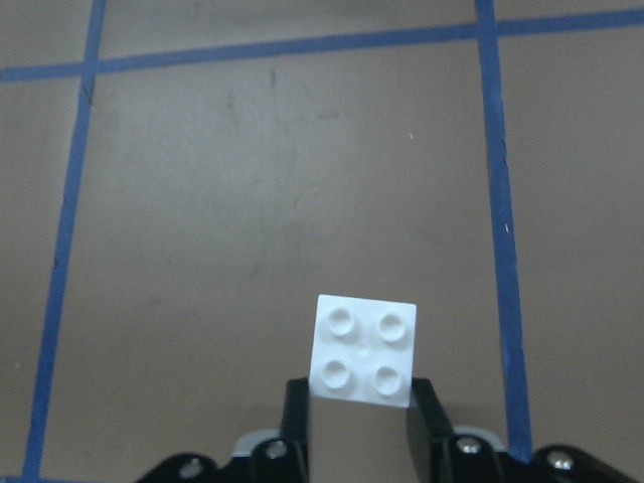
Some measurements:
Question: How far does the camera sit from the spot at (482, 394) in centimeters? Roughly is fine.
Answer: 21 centimeters

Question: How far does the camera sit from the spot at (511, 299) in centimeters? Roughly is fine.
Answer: 22 centimeters

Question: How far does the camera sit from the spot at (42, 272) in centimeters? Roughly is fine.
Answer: 26 centimeters

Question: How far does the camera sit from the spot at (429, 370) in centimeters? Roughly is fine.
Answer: 22 centimeters

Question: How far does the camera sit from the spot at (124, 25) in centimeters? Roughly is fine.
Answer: 30 centimeters

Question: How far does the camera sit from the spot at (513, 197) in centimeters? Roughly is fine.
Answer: 23 centimeters

